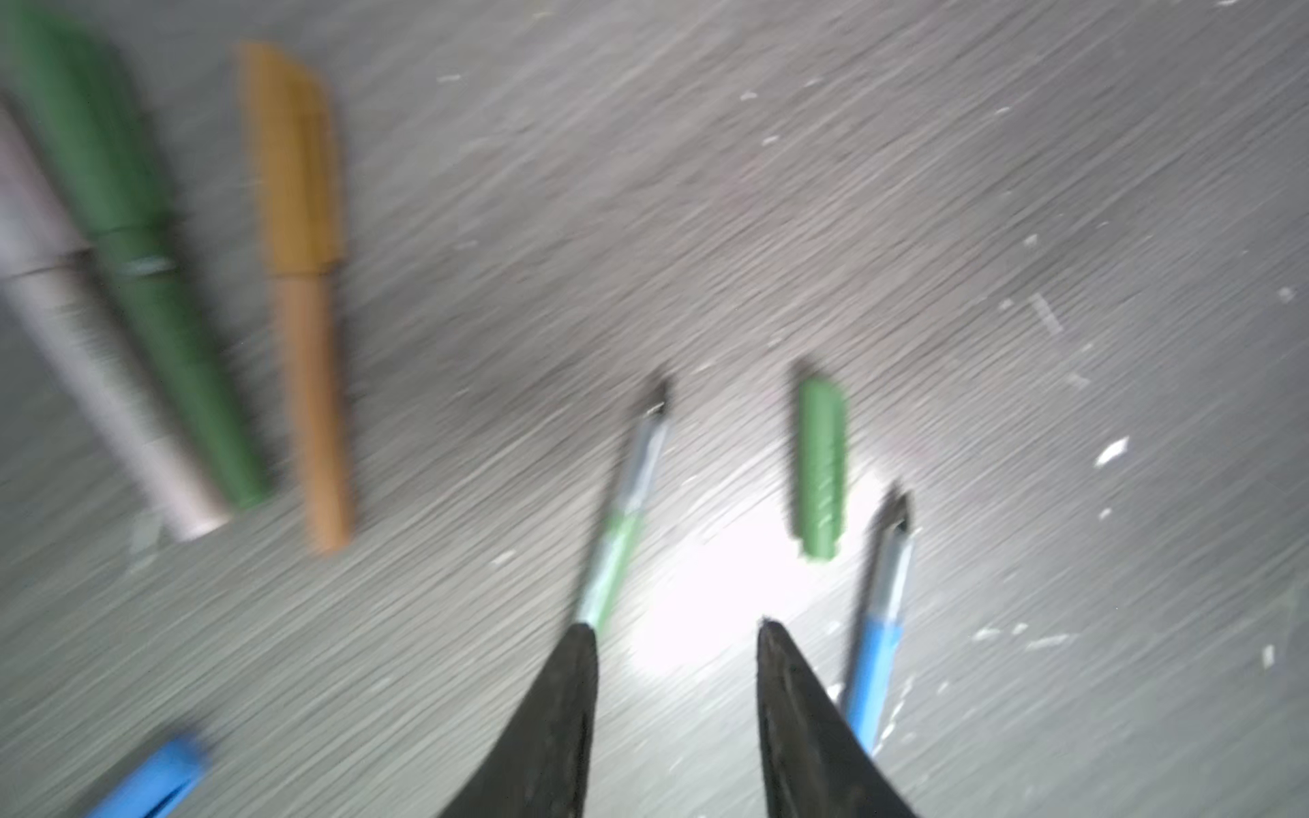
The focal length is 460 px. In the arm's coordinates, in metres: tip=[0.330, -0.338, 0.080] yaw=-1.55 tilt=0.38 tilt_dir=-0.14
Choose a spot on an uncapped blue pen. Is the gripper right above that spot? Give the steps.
Uncapped blue pen: at (881, 622)
Spot straight below the gripper: (653, 528)
Error right in the image ≈ 0.081 m
Error up in the image ≈ -0.032 m
Image right, in the arm's axes = (cos(yaw), sin(yaw)) = (cos(-1.55), sin(-1.55)) = (0.021, -1.000)
Image up, in the arm's axes = (-sin(yaw), cos(yaw)) = (1.000, 0.021)
Move = error right · image right + error up · image up = 0.081 · (0.021, -1.000) + (-0.032) · (1.000, 0.021) = (-0.030, -0.082) m
Target = tip + move = (0.330, -0.338) + (-0.030, -0.082) = (0.300, -0.420) m
Distance to move = √((-0.030)² + (-0.082)²) = 0.087 m
Lined up (within 0.02 m)? 0.087 ≥ 0.02, so no
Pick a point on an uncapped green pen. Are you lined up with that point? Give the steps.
Uncapped green pen: at (622, 509)
Spot straight below the gripper: (653, 528)
Error right in the image ≈ -0.011 m
Error up in the image ≈ 0.008 m
Image right, in the arm's axes = (cos(yaw), sin(yaw)) = (cos(-1.55), sin(-1.55)) = (0.021, -1.000)
Image up, in the arm's axes = (-sin(yaw), cos(yaw)) = (1.000, 0.021)
Move = error right · image right + error up · image up = -0.011 · (0.021, -1.000) + 0.008 · (1.000, 0.021) = (0.008, 0.011) m
Target = tip + move = (0.330, -0.338) + (0.008, 0.011) = (0.338, -0.327) m
Distance to move = √(0.008² + 0.011²) = 0.014 m
Lined up (within 0.02 m)? 0.014 < 0.02, so yes
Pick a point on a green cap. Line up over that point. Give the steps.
Green cap: at (823, 468)
Spot straight below the gripper: (653, 528)
Error right in the image ≈ 0.057 m
Error up in the image ≈ 0.022 m
Image right, in the arm's axes = (cos(yaw), sin(yaw)) = (cos(-1.55), sin(-1.55)) = (0.021, -1.000)
Image up, in the arm's axes = (-sin(yaw), cos(yaw)) = (1.000, 0.021)
Move = error right · image right + error up · image up = 0.057 · (0.021, -1.000) + 0.022 · (1.000, 0.021) = (0.023, -0.057) m
Target = tip + move = (0.330, -0.338) + (0.023, -0.057) = (0.353, -0.395) m
Distance to move = √(0.023² + (-0.057)²) = 0.061 m
Lined up before moving (within 0.02 m)? 0.061 ≥ 0.02, so no
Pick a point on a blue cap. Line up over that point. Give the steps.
Blue cap: at (151, 778)
Spot straight below the gripper: (653, 528)
Error right in the image ≈ -0.164 m
Error up in the image ≈ -0.071 m
Image right, in the arm's axes = (cos(yaw), sin(yaw)) = (cos(-1.55), sin(-1.55)) = (0.021, -1.000)
Image up, in the arm's axes = (-sin(yaw), cos(yaw)) = (1.000, 0.021)
Move = error right · image right + error up · image up = -0.164 · (0.021, -1.000) + (-0.071) · (1.000, 0.021) = (-0.074, 0.163) m
Target = tip + move = (0.330, -0.338) + (-0.074, 0.163) = (0.256, -0.175) m
Distance to move = √((-0.074)² + 0.163²) = 0.179 m
Lined up before moving (within 0.02 m)? 0.179 ≥ 0.02, so no
